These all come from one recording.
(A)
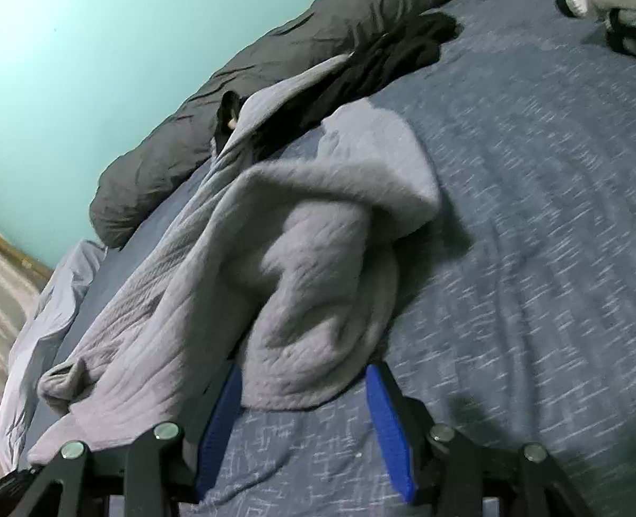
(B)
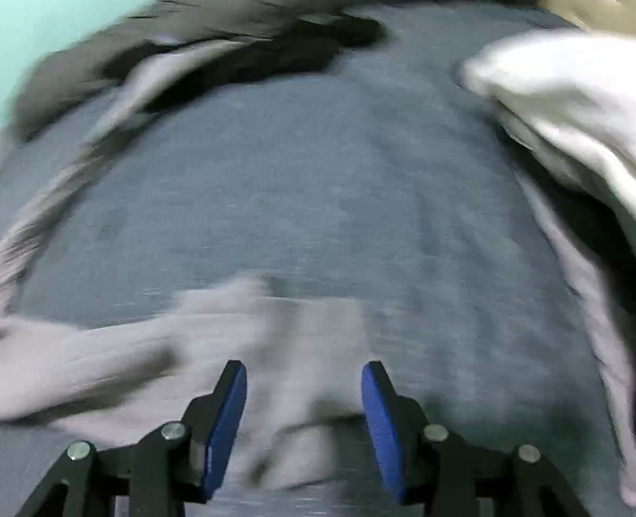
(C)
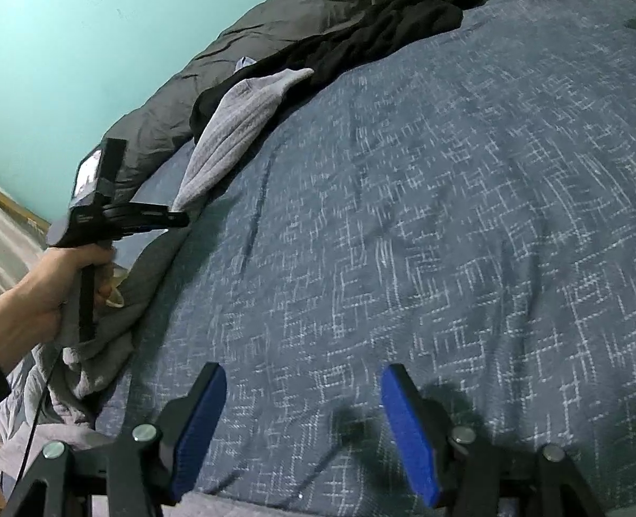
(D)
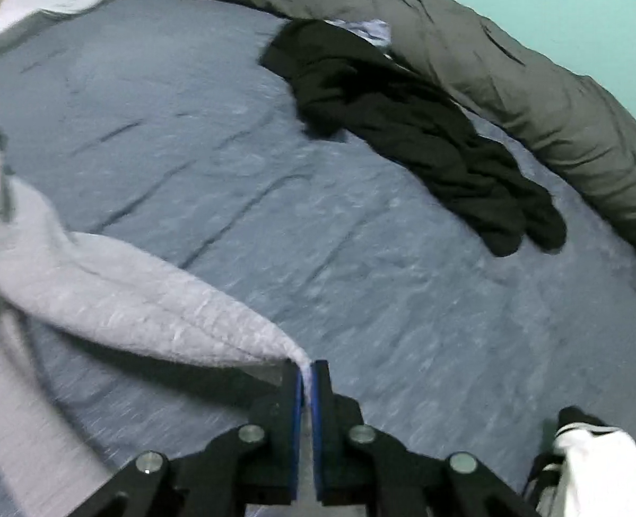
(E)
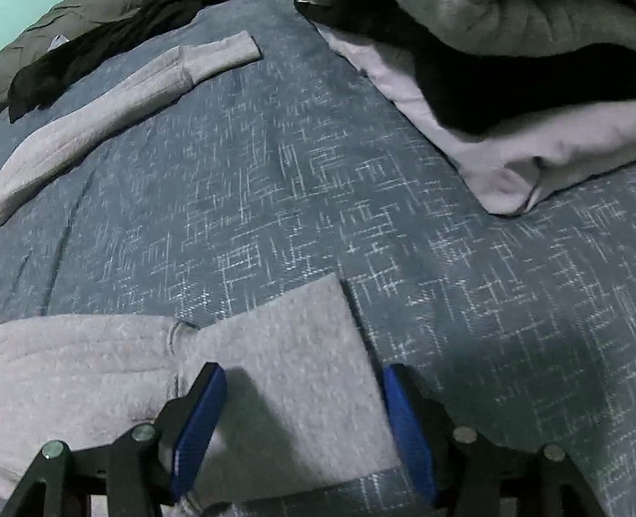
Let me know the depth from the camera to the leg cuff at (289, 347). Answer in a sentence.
From the viewpoint of this photo, the leg cuff at (289, 347) is 122 mm away.

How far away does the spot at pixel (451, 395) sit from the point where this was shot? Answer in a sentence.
The estimated depth of the spot at pixel (451, 395) from the camera is 105 mm.

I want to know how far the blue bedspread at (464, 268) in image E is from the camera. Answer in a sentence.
From where the picture was taken, the blue bedspread at (464, 268) in image E is about 131 mm away.

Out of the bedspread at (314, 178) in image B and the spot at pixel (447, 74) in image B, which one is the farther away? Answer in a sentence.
Seen from the camera, of the bedspread at (314, 178) in image B and the spot at pixel (447, 74) in image B the further one is the spot at pixel (447, 74) in image B.

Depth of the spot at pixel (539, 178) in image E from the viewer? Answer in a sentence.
The distance from the camera to the spot at pixel (539, 178) in image E is 129 mm.

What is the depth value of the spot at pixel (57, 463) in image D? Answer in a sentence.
The spot at pixel (57, 463) in image D has a depth from the camera of 164 mm.

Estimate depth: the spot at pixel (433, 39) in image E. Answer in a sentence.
Seen from the camera, the spot at pixel (433, 39) in image E lies at a depth of 119 mm.

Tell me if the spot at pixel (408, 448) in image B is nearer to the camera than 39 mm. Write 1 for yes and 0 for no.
0

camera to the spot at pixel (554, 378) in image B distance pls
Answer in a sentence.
The estimated depth of the spot at pixel (554, 378) in image B from the camera is 159 mm.

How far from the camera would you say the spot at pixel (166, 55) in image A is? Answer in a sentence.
Seen from the camera, the spot at pixel (166, 55) in image A lies at a depth of 914 mm.

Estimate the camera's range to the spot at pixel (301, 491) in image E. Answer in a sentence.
Judging by eye, the spot at pixel (301, 491) in image E is 94 mm from the camera.

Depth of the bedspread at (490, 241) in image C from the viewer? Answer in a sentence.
The bedspread at (490, 241) in image C appears at a camera distance of 145 mm.

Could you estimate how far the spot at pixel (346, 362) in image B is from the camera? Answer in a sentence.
The camera sees the spot at pixel (346, 362) in image B at a depth of 203 mm.

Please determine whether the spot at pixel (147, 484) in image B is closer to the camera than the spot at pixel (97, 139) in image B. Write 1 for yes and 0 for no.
1

